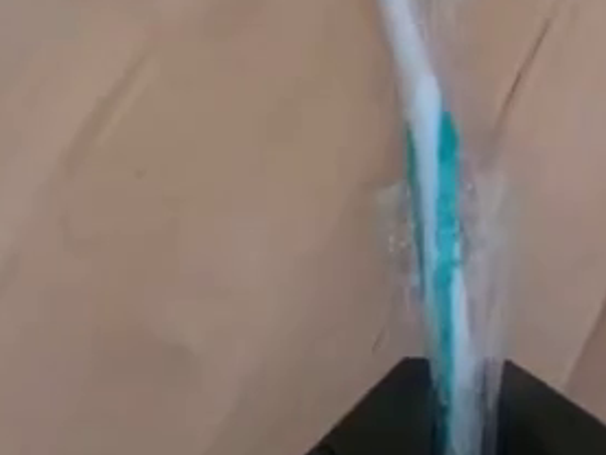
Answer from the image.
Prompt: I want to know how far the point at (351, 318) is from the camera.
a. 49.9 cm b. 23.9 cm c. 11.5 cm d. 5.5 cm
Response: c.

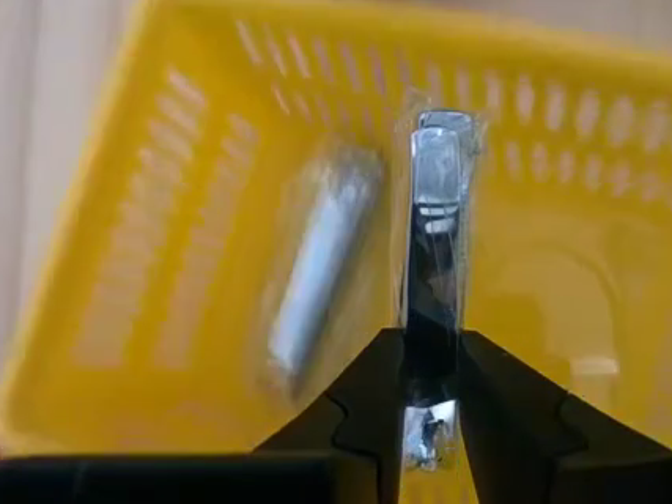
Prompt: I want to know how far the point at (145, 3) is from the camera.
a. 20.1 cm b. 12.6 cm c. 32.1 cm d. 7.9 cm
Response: b.

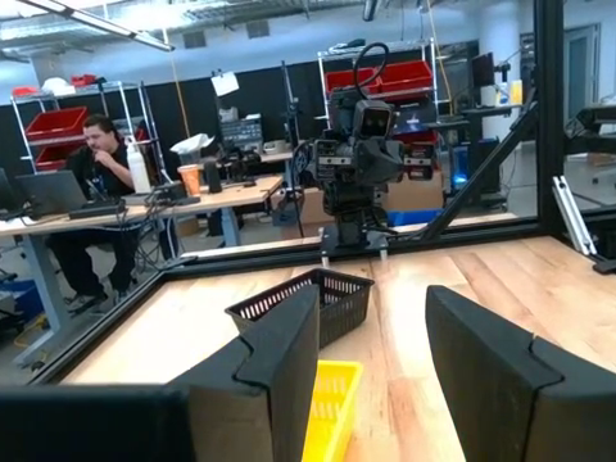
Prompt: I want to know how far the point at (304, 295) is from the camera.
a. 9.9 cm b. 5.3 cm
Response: a.

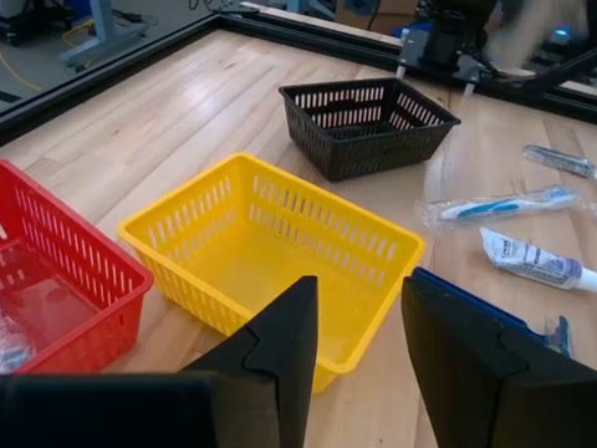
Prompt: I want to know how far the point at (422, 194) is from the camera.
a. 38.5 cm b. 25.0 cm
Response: a.

